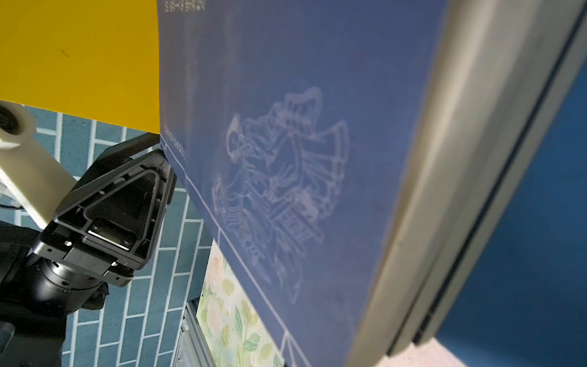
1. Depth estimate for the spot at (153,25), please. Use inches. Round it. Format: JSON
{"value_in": 7}
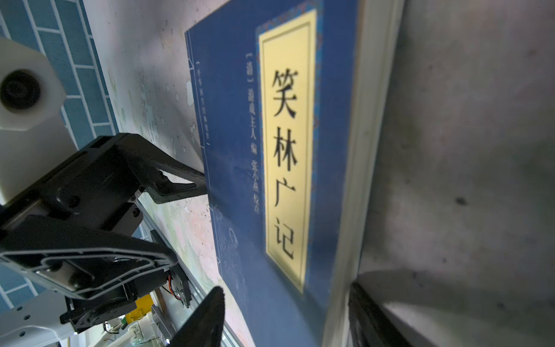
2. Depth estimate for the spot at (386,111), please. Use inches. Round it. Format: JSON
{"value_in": 3}
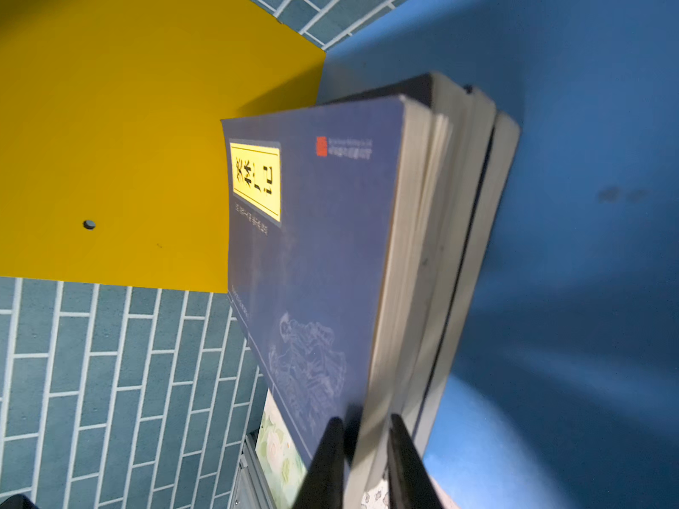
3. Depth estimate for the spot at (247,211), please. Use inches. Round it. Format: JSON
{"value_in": 7}
